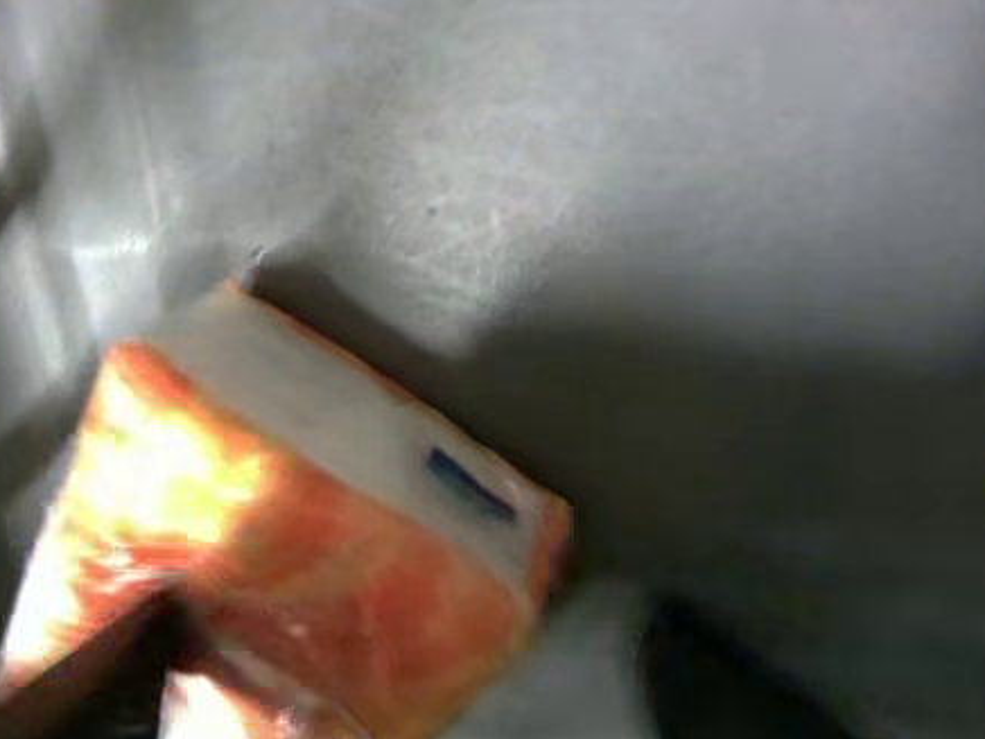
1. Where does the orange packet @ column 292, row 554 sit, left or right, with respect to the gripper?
Left.
